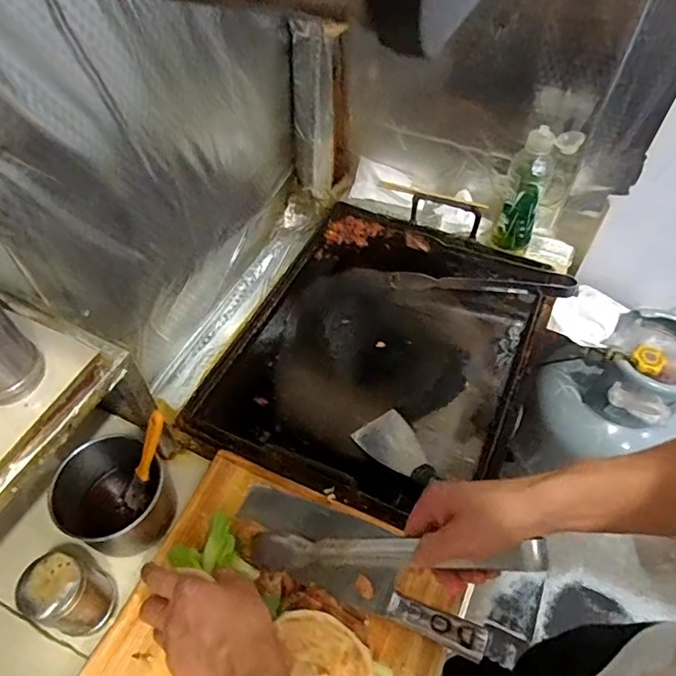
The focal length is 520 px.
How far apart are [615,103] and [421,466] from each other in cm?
63.7

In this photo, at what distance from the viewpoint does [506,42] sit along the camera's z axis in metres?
0.761

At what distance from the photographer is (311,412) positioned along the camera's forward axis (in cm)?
73.4

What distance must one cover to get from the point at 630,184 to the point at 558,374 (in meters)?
0.388

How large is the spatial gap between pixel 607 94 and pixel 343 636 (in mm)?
827

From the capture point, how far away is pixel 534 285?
81.6 cm

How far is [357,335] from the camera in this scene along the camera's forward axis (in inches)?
31.94

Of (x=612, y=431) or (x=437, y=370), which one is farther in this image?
(x=612, y=431)

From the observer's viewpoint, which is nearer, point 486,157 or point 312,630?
point 312,630

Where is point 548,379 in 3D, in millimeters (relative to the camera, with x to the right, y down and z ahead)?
(446, 87, 1090)

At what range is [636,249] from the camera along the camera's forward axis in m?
1.001

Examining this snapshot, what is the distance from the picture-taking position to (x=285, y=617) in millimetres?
498

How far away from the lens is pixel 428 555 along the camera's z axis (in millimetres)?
457

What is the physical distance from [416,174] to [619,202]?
0.372m

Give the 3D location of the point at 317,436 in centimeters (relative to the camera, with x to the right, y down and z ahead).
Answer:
(-2.8, 13.7, 71.3)

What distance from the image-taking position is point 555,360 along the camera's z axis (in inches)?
41.88

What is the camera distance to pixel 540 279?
0.827 meters

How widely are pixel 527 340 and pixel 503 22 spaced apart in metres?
0.464

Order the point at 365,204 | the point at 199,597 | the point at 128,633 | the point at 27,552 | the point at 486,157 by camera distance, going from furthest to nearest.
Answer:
the point at 365,204
the point at 486,157
the point at 27,552
the point at 128,633
the point at 199,597

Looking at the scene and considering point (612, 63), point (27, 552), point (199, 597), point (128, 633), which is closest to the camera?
point (199, 597)

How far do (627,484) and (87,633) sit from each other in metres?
0.554

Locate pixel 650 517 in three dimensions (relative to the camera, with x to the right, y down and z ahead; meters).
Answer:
(0.240, 0.138, 0.396)
